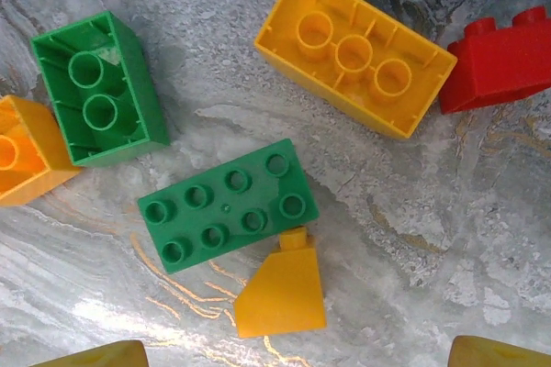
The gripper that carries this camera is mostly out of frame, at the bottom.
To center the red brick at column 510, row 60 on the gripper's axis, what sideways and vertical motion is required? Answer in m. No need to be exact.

It's 0.07 m to the right and 0.07 m up in the gripper's frame.

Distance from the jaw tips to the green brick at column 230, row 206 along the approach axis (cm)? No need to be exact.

Around 5 cm to go.

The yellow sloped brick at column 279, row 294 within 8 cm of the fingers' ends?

Yep.

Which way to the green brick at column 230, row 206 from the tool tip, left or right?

Pretty sure it's left.

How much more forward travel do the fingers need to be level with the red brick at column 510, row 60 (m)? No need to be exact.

Roughly 0.05 m ahead of the tips.

